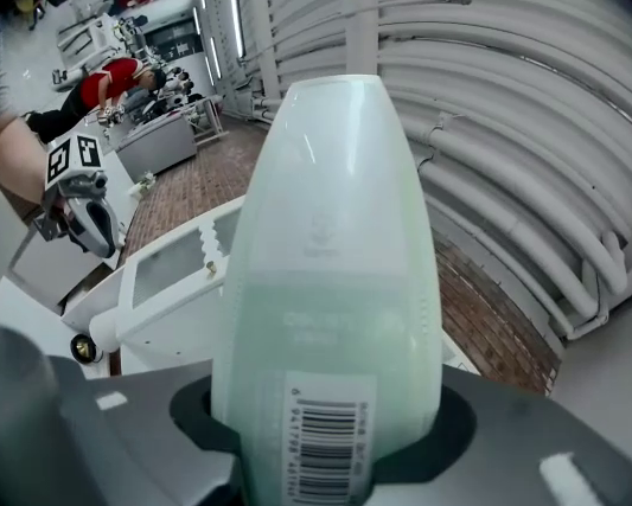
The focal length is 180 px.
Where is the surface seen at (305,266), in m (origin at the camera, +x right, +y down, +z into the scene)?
(-0.004, 0.005, 0.066)

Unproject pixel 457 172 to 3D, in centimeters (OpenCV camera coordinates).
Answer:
(60.0, -35.8, 61.2)

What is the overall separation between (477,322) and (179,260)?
109.3 cm

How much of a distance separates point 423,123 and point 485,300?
834 mm

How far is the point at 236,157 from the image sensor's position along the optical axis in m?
1.701

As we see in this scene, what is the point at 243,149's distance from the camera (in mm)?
1820

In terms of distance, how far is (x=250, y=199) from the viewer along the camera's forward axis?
0.081 meters

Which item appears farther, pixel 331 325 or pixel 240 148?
pixel 240 148

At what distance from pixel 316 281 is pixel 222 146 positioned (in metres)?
2.728

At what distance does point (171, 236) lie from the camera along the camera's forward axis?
19.02 inches

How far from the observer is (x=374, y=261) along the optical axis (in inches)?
2.58

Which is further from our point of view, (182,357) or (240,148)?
(240,148)

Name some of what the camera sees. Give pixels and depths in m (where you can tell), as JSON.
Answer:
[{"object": "barcode label", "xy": [324, 450]}, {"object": "plastic bottle", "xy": [330, 260], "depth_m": 0.067}]

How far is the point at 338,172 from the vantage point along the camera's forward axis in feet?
0.258

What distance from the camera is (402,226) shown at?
0.230ft

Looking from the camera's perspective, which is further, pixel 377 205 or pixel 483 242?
pixel 483 242

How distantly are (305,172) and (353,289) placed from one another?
2.25 inches

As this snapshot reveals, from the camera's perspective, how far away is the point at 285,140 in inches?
3.57
